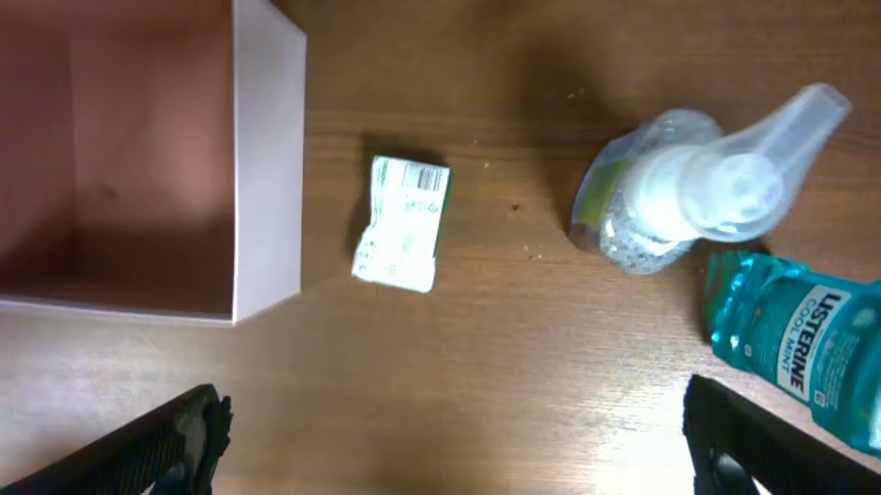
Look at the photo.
Measured left/right from the fingertips, the translucent teal bottle located at (x=790, y=315) sits 19 centimeters right.
Along the gripper's pointing direction, the translucent teal bottle located at (x=790, y=315) lies ahead of the fingertips by 13 centimeters.
